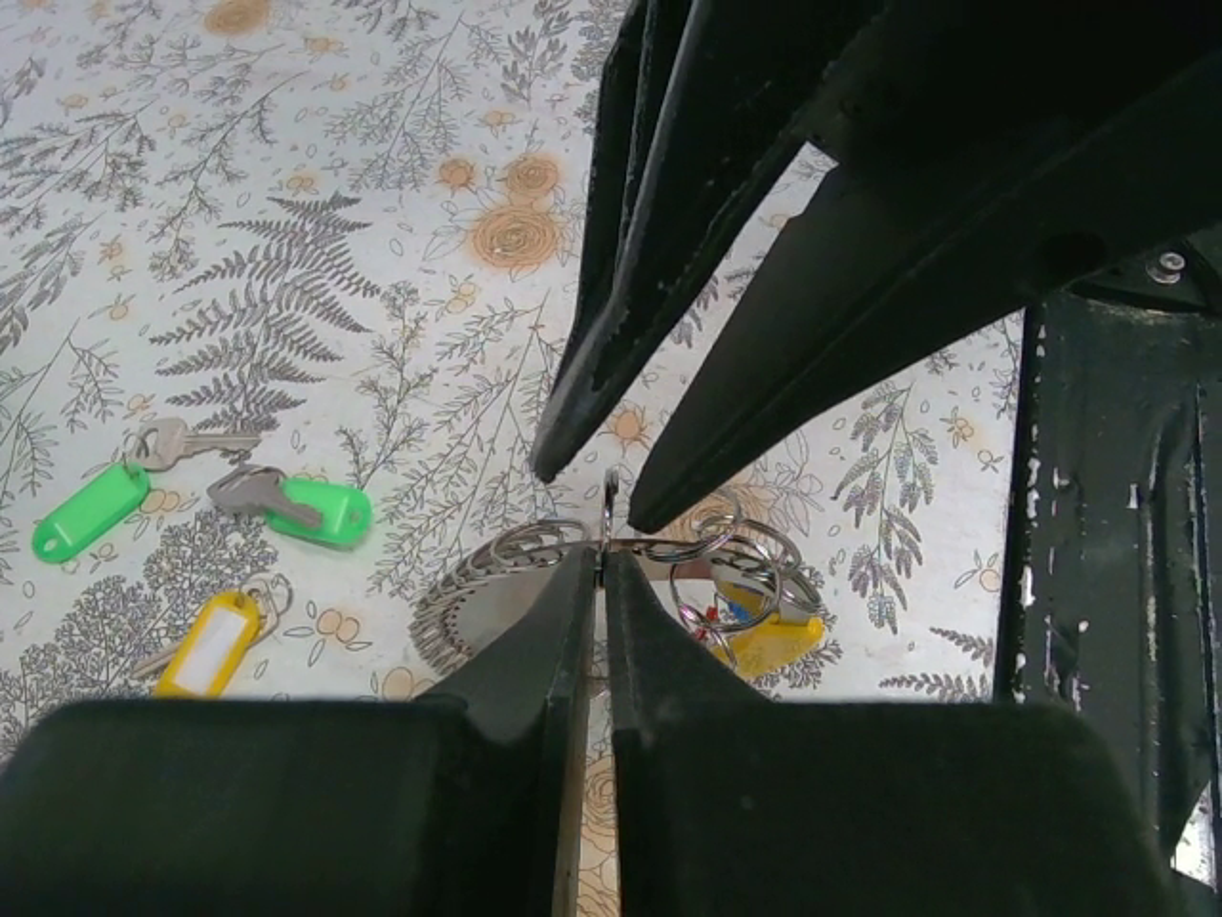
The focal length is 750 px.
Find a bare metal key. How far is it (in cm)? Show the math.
Location: (167, 440)
Edge pixels: (138, 445), (256, 445)
Size in the image = 256 - 138 = 118 px
Actual size: about 4.9 cm
Depth = focal length * actual size / size in the image = 750 * 4.9 / 118 = 31.1 cm
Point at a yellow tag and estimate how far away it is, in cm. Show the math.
Location: (222, 631)
Edge pixels: (185, 636), (236, 666)
Size in the image = sqrt((236 - 185)^2 + (666 - 636)^2) = 59 px
Actual size: about 2.2 cm
Depth = focal length * actual size / size in the image = 750 * 2.2 / 59 = 28.0 cm
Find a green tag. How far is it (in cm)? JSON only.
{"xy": [117, 491], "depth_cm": 29.2}
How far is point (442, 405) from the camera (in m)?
0.310
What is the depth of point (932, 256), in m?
0.087
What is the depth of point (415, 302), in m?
0.337
